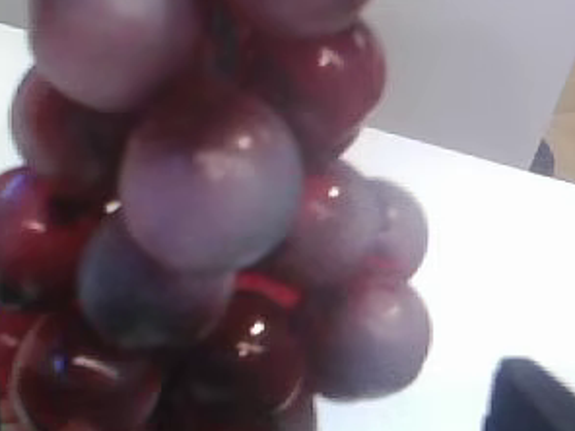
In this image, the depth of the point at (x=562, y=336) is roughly 574 millimeters.
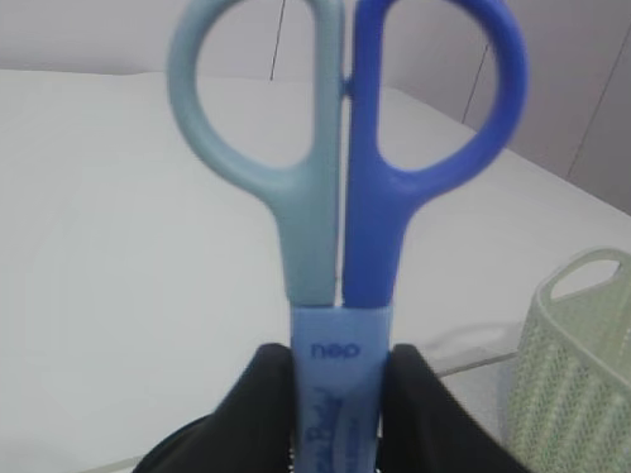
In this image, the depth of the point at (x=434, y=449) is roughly 82 millimeters.
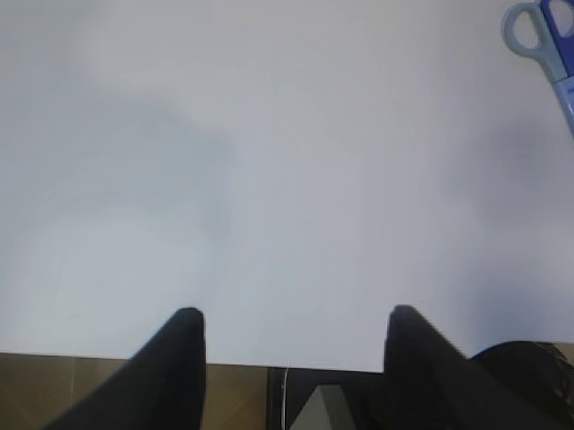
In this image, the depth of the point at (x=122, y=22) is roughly 344 millimeters.
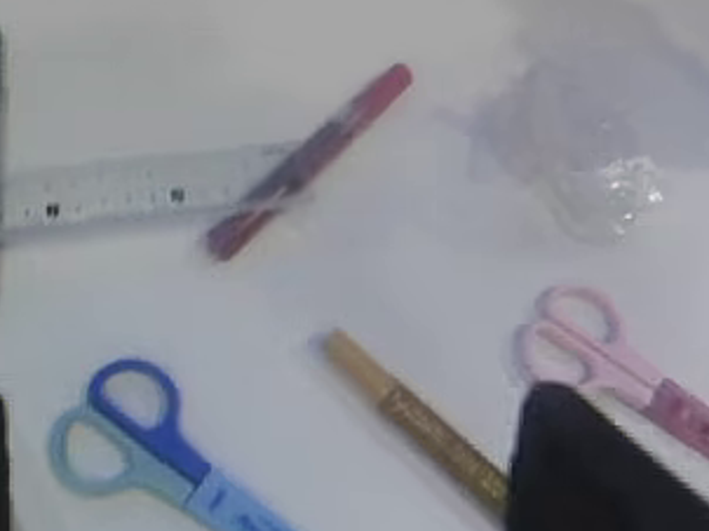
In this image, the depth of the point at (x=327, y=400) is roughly 447 millimeters.
